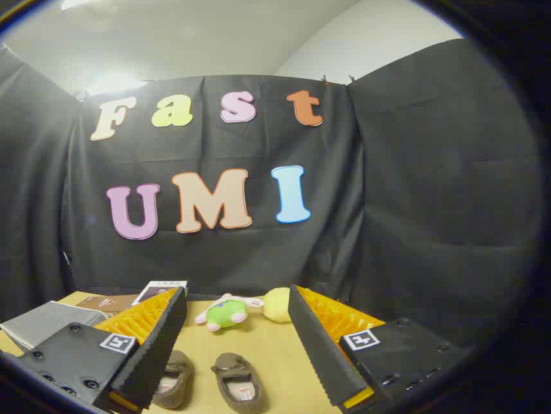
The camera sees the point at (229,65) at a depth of 77.4in.
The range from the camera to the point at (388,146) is 37.9in.
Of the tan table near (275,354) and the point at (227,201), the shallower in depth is the tan table near (275,354).
